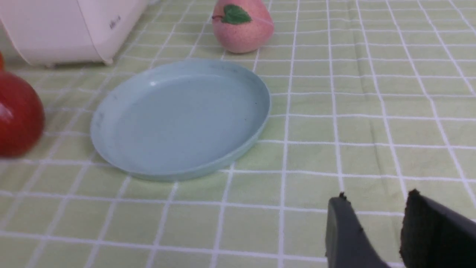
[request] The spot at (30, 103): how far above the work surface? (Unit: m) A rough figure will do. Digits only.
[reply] 0.05
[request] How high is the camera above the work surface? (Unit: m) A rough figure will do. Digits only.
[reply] 0.22
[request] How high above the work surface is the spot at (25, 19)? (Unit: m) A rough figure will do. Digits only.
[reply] 0.09
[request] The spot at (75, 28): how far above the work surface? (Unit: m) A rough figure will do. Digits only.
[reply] 0.07
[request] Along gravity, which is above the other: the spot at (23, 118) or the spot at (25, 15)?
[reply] spot at (25, 15)
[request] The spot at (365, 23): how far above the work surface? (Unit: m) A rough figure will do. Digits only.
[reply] 0.00
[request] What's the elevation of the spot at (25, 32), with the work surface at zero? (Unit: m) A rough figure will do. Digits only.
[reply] 0.07
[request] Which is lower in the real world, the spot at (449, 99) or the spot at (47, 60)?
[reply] spot at (449, 99)
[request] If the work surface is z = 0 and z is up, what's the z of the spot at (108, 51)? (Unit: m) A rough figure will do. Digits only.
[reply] 0.03
